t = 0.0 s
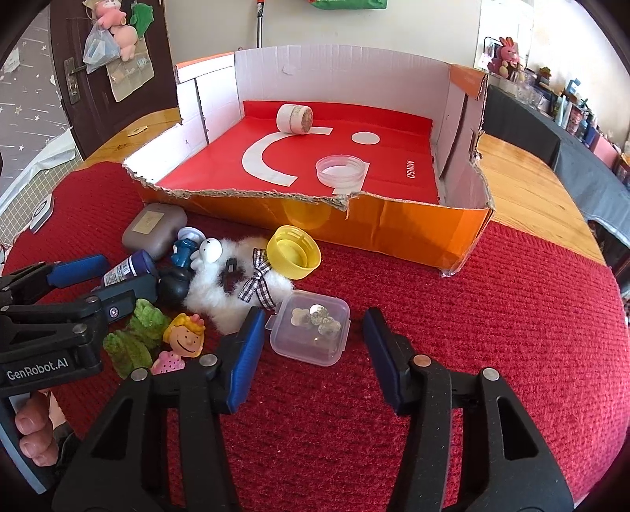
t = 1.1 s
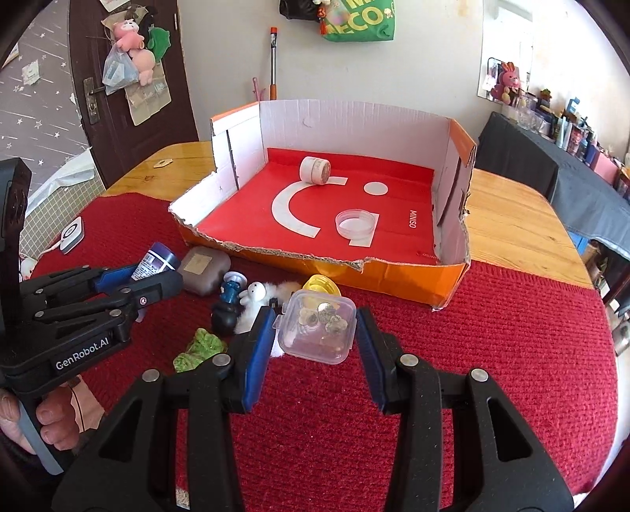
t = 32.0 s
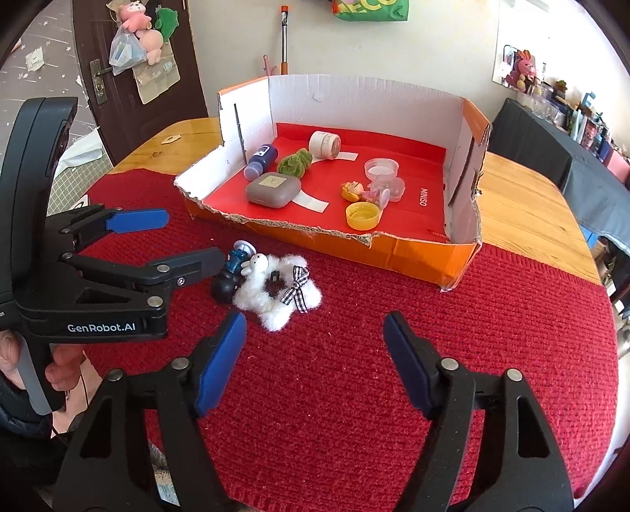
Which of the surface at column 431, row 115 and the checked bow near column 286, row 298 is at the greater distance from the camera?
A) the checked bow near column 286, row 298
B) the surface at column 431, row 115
B) the surface at column 431, row 115
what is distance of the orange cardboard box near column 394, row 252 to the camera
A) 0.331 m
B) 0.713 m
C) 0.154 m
C) 0.154 m
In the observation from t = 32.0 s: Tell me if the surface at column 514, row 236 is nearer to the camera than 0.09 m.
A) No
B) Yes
A) No
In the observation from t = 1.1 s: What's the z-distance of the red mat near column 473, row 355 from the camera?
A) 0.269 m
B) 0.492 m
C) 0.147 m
C) 0.147 m
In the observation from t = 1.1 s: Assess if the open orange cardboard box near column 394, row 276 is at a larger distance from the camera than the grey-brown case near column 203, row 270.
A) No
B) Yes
A) No
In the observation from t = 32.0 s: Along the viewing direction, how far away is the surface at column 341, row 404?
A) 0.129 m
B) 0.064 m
A) 0.129 m
